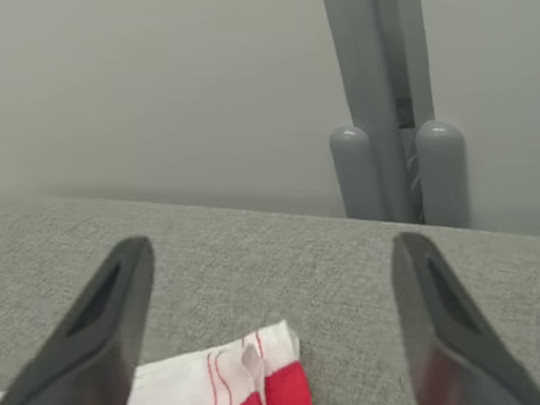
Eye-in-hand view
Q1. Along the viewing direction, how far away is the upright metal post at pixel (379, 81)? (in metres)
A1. 0.495m

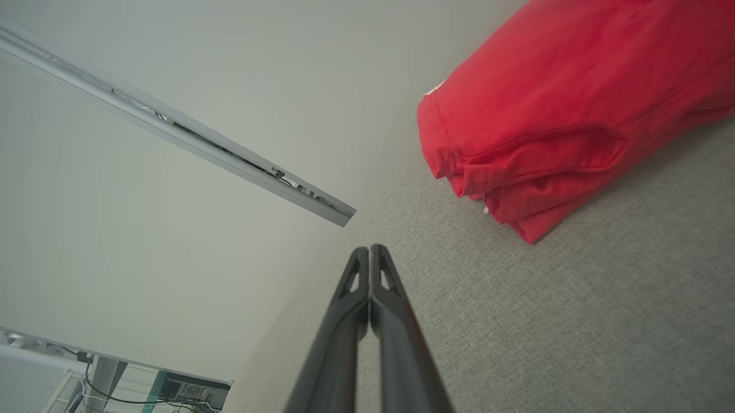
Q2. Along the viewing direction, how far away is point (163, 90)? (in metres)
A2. 0.601m

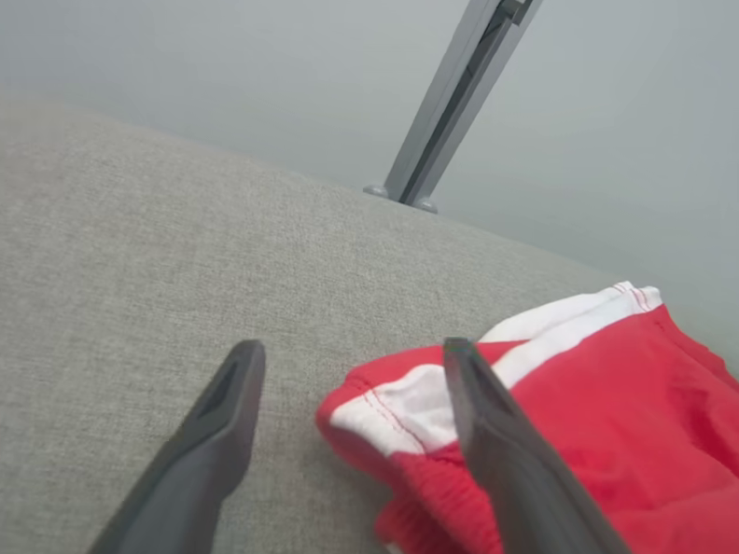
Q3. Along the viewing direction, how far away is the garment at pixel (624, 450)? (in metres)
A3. 0.184m

